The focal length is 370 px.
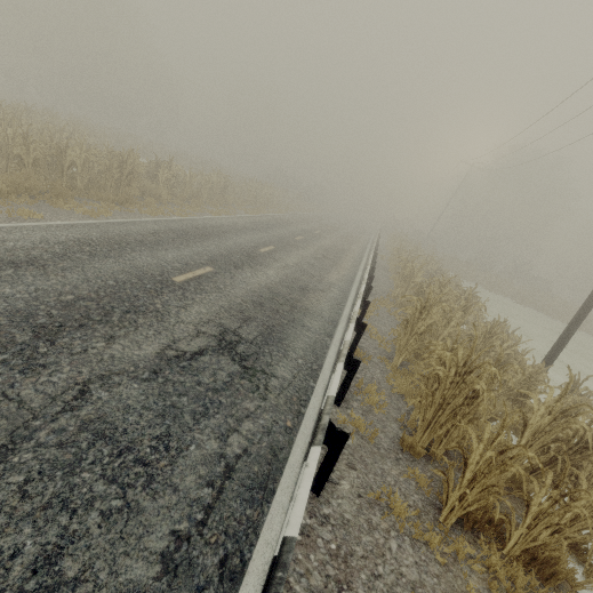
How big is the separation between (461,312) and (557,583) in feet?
21.5

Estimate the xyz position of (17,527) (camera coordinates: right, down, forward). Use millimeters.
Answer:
(-1973, 1631, 2489)

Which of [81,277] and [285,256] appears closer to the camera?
[81,277]

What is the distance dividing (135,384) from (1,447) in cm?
145

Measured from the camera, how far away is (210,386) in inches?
190

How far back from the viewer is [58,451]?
3118 millimetres

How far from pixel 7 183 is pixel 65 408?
30.5 ft

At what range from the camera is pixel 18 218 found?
8430 mm

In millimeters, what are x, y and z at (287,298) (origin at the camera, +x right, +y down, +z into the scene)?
(-257, 64, 9458)

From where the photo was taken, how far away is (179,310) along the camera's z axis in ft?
21.3

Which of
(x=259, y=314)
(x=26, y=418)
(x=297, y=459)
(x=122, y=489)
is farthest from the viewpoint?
(x=259, y=314)

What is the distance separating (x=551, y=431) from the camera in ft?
18.2

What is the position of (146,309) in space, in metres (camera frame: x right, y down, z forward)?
(-2.53, 0.21, 6.06)

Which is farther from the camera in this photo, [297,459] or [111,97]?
[111,97]

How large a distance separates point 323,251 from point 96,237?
11613 millimetres

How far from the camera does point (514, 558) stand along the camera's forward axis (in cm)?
437

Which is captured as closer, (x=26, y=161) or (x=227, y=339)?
(x=227, y=339)

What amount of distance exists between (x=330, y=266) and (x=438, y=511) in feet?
38.3

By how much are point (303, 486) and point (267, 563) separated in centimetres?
81

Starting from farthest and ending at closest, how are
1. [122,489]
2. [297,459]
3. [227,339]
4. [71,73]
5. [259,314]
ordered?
[71,73], [259,314], [227,339], [297,459], [122,489]

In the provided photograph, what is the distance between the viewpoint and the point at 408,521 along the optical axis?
430cm
